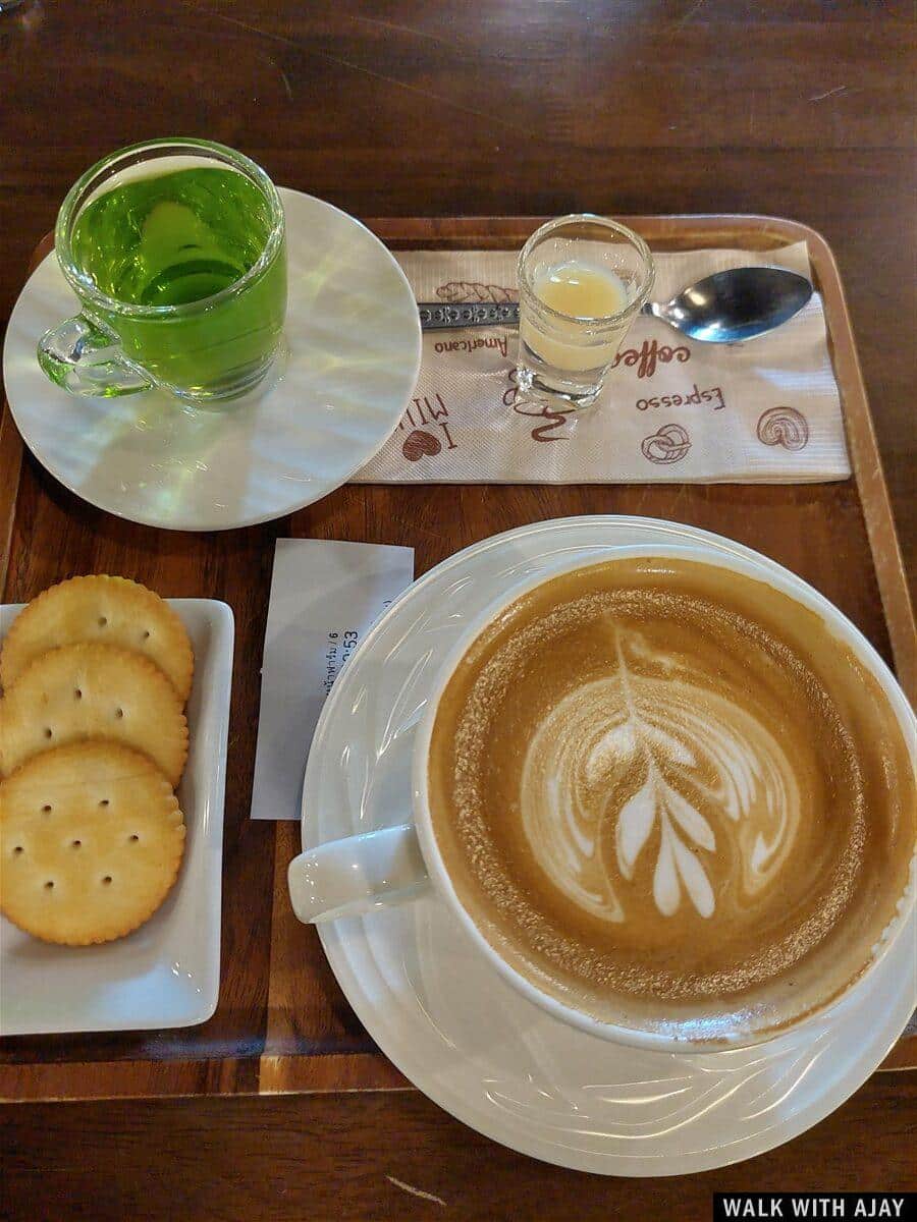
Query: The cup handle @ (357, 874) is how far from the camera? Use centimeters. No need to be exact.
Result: 21
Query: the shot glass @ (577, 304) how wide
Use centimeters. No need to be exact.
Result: 3
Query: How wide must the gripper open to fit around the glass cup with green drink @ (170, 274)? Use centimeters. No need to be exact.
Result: 7
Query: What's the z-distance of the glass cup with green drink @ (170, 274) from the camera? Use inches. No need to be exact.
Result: 11
